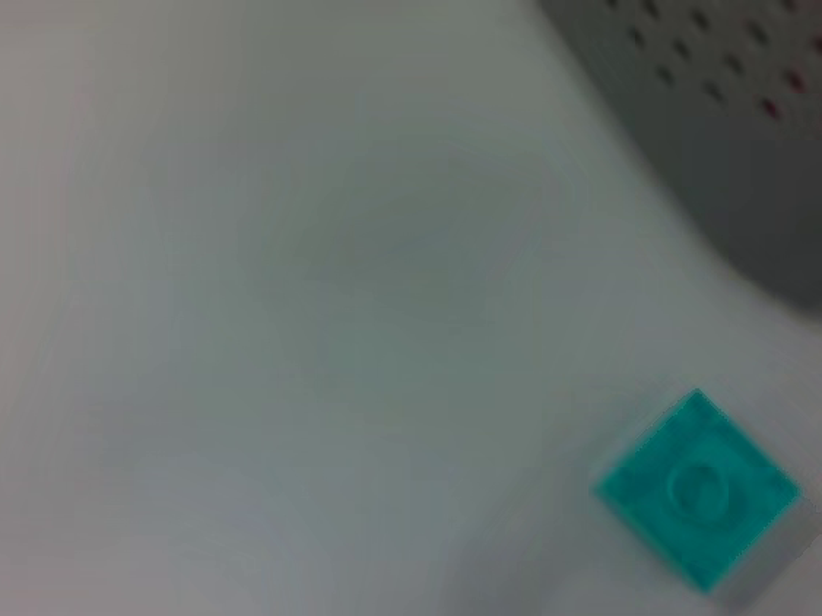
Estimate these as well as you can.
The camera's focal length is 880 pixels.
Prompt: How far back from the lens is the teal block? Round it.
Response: 8 in.

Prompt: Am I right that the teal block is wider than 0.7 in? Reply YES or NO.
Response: YES.

